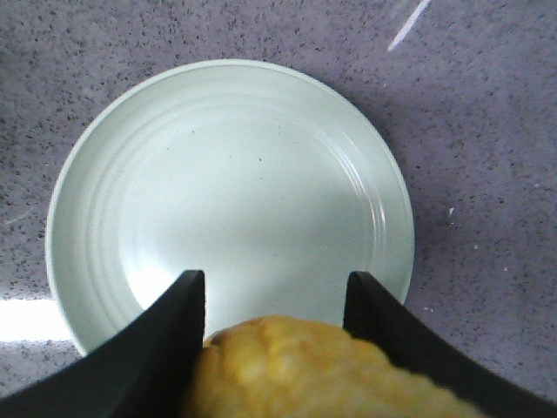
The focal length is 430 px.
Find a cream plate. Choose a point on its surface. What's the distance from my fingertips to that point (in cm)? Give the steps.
Where the fingertips would meet: pixel (279, 302), depth ≈ 12.0 cm
Cream plate: pixel (232, 169), depth ≈ 26.1 cm
Forward = object depth - fingertip depth = 26.1 - 12.0 = 14.1 cm
Right of the fingertips ≈ -2.8 cm
Down from the fingertips ≈ -4.6 cm
Straight-line distance = sqrt(forward^2 + right^2 + down^2) = sqrt(14.1^2 + (-2.8)^2 + (-4.6)^2) = 15.1 cm
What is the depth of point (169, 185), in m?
0.26
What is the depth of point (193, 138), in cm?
25.7
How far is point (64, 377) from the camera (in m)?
0.07
